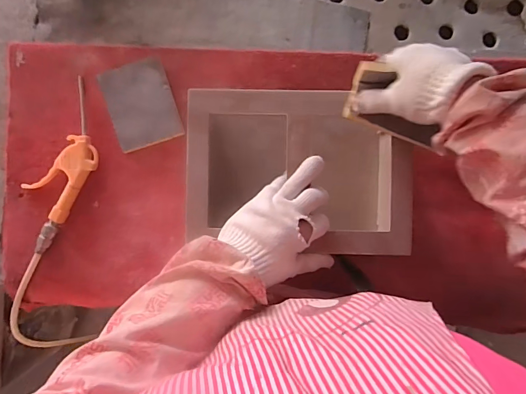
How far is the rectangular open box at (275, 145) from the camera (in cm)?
50.4
